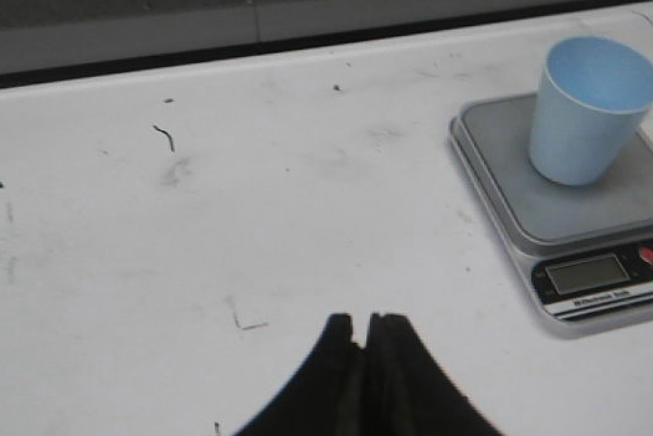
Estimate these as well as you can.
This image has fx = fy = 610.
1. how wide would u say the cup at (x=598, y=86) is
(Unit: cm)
About 7.0 centimeters, judging by the image.
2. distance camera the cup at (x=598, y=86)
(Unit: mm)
Its depth is about 436 millimeters.
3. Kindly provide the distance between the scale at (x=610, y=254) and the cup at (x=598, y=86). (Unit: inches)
They're about 4.7 inches apart.
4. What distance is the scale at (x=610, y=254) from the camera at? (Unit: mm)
I'd say 430 millimeters.
